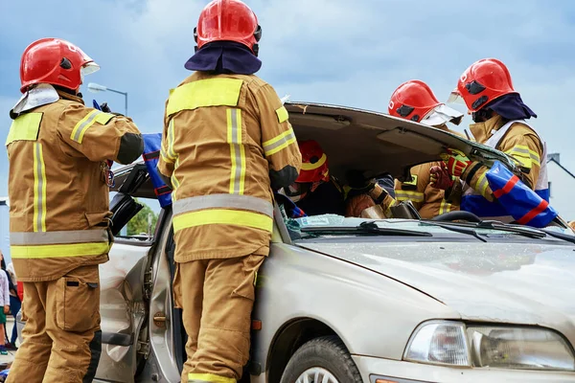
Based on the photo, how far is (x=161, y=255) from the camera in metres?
4.03

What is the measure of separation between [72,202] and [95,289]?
20.3 inches

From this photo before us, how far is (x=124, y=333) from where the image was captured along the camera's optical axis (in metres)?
4.24

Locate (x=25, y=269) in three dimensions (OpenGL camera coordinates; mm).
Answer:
(-1497, -446, -4242)

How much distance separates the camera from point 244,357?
3.23 metres

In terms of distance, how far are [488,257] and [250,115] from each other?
4.17 feet

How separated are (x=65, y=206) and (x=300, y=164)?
1.48 m

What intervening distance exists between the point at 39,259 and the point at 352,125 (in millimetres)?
1956

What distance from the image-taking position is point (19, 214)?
170 inches

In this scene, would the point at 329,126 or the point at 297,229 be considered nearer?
the point at 297,229

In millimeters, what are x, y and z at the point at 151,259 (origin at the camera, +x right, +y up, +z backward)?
(-757, -377, -4148)

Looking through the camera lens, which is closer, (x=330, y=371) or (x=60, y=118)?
(x=330, y=371)

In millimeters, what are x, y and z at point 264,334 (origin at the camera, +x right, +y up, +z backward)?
(-96, -613, -3178)

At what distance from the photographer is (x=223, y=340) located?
320 centimetres

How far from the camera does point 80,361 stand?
411cm

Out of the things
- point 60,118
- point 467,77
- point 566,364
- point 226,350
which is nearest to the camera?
point 566,364

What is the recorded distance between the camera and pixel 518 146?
214 inches

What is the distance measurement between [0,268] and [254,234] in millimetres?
10324

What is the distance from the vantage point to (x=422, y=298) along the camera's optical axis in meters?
2.55

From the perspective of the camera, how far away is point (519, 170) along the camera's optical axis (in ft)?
15.9

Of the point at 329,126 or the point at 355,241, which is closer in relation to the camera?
the point at 355,241

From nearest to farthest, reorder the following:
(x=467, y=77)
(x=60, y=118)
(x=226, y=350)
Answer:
(x=226, y=350) → (x=60, y=118) → (x=467, y=77)

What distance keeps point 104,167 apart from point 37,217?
0.49 m
